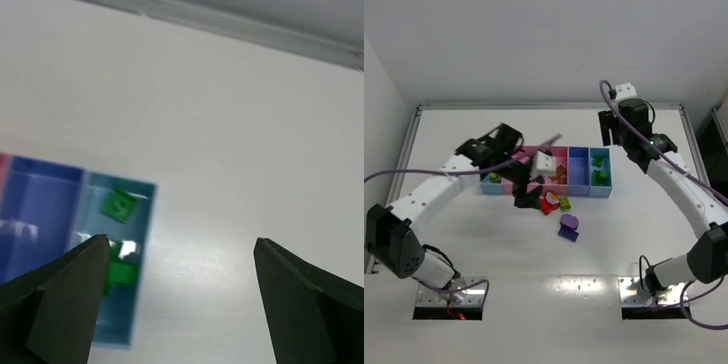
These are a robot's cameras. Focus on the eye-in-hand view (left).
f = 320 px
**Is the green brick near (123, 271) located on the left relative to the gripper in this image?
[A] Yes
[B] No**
[A] Yes

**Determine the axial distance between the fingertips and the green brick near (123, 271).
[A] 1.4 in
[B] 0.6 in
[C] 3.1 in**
[C] 3.1 in

